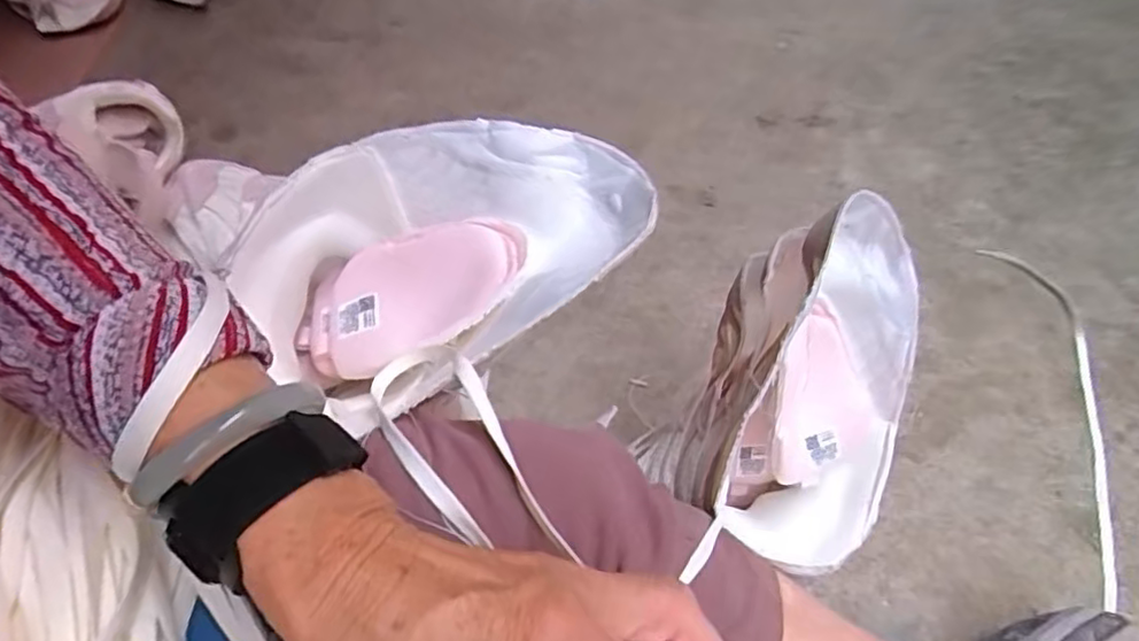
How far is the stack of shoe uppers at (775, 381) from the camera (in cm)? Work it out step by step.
Edges: (902, 227), (713, 530)
Physical size ≈ 24.3 cm
Apparent size = √((902 - 713)² + (530 - 227)²) = 357 px
Focal length ≈ 700 px
Depth = focal length × physical size / apparent size = 700 × 24.3 / 357 = 47.6 cm
